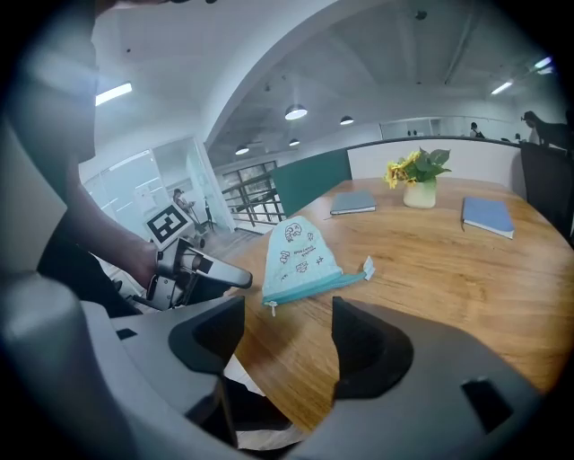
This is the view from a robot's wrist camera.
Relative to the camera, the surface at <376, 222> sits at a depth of 33 cm.
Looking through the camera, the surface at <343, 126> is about 436 cm away.
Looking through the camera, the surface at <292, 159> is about 520 cm away.
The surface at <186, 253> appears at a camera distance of 17 cm.
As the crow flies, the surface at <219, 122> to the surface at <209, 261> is 274 cm.
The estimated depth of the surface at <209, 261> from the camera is 18 cm.
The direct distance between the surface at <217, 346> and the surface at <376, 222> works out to 40 cm.
